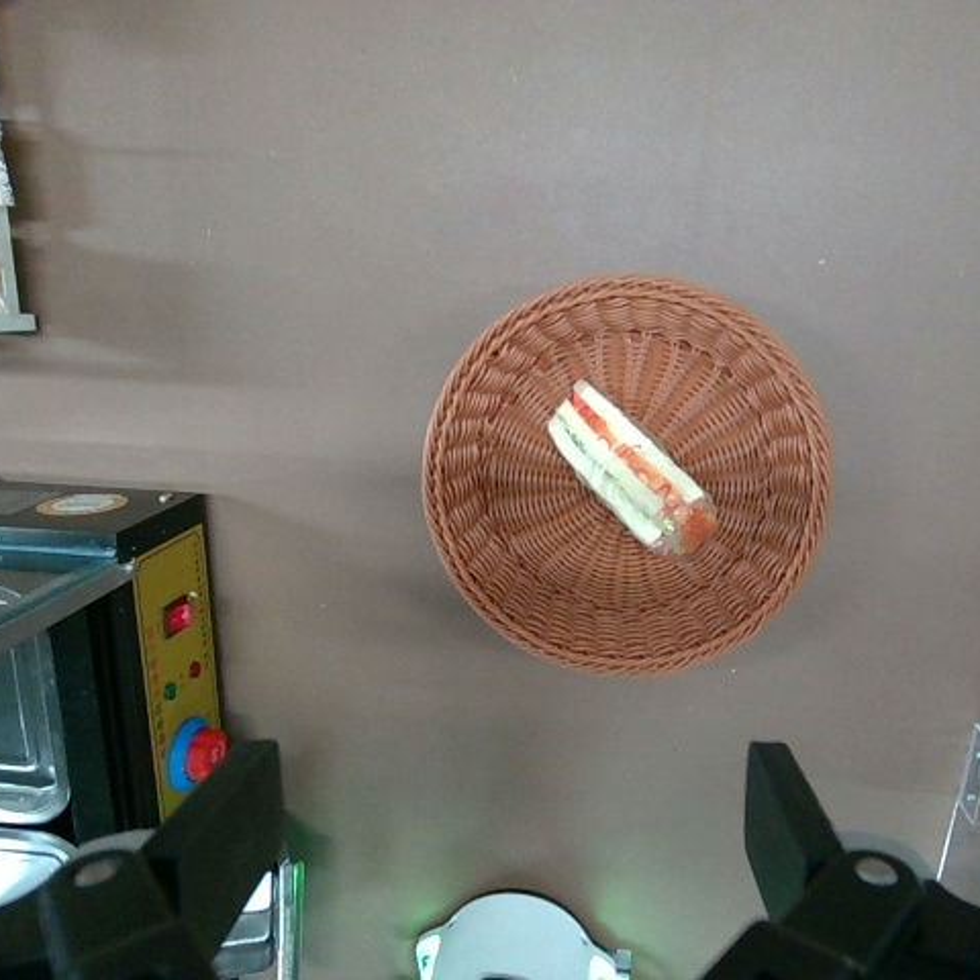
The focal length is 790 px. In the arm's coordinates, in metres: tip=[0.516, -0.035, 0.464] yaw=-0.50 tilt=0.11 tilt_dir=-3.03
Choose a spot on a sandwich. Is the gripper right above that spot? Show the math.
Sandwich: pixel (629, 470)
Where the gripper would land: (609, 448)
Error right in the picture ~ 0.014 m
Error up in the picture ~ -0.012 m
Picture right, in the arm's axes = (cos(yaw), sin(yaw)) = (cos(-0.50), sin(-0.50)) = (0.878, -0.479)
Picture up, in the arm's axes = (-sin(yaw), cos(yaw)) = (0.479, 0.878)
Move = error right * picture right + error up * picture up = 0.014 * (0.878, -0.479) + (-0.012) * (0.479, 0.878) = (0.007, -0.017) m
Target = tip + move = (0.516, -0.035) + (0.007, -0.017) = (0.523, -0.052) m
Distance to move = sqrt(0.007**2 + (-0.017)**2) = 0.018 m
Lined up (within 0.02 m)? 0.018 < 0.02, so yes
